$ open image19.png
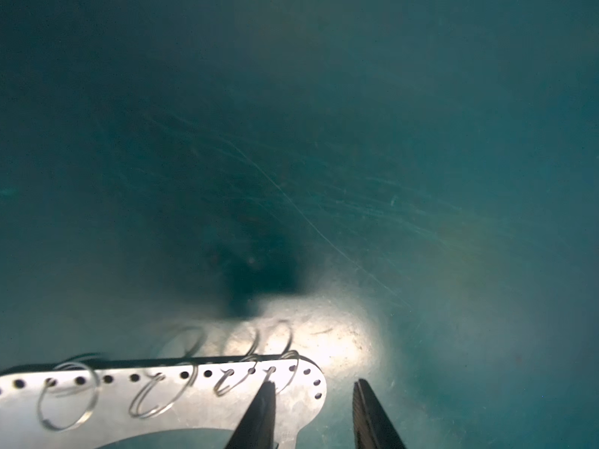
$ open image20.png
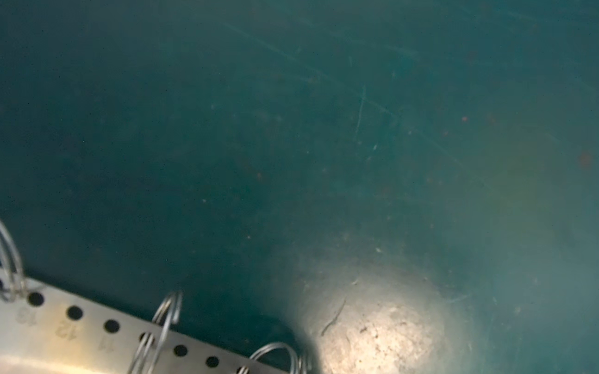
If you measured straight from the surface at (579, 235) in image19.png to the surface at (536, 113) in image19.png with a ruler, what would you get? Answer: Roughly 82 mm
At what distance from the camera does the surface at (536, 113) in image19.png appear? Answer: Roughly 130 mm
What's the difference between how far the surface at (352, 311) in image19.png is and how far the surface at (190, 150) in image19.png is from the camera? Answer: Roughly 23 mm
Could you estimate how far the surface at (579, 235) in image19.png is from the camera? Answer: Roughly 149 mm
